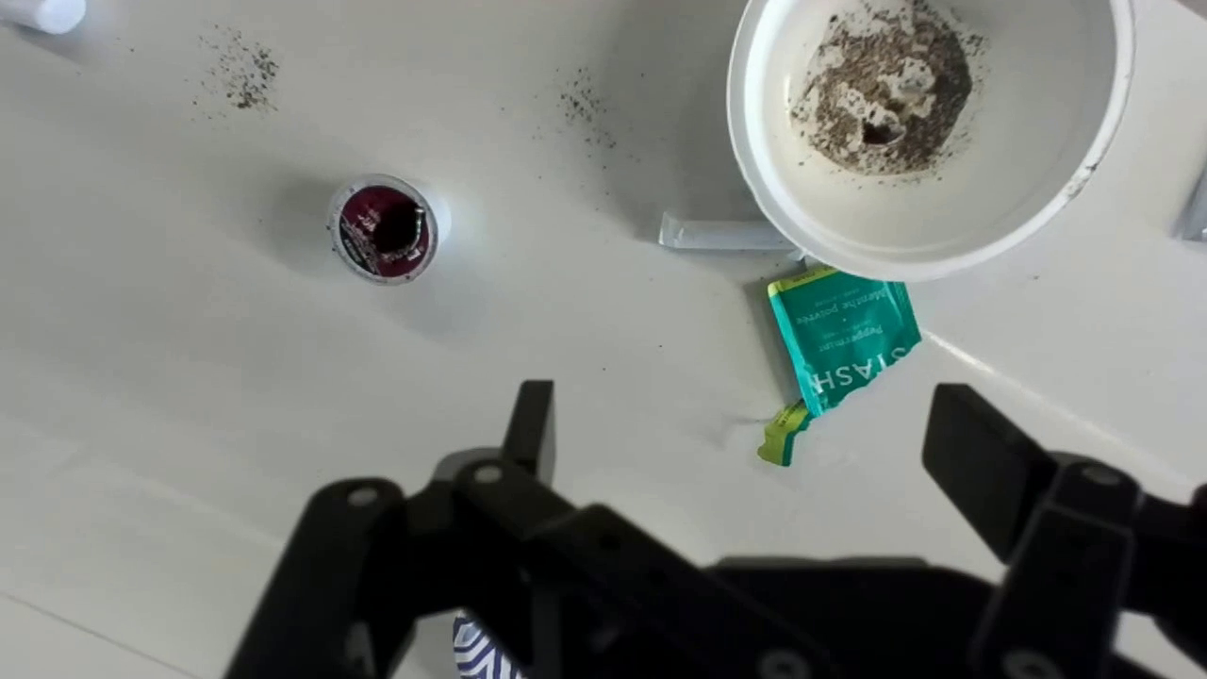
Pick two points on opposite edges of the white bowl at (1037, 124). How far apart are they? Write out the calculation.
Actual size ≈ 14.9 cm
Edge pixels: (731, 141), (1110, 141)
Size in pixels = 1110 - 731 = 379 px
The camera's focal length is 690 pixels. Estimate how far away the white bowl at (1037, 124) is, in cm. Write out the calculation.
Depth = focal length · actual size / size in pixels = 690 · 14.9 / 379 = 27.1 cm
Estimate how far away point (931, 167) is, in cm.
32.8
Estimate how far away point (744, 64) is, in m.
0.272
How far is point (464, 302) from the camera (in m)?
0.363
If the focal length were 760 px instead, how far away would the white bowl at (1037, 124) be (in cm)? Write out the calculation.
Depth = focal length · actual size / size in pixels = 760 · 14.9 / 379 = 29.9 cm
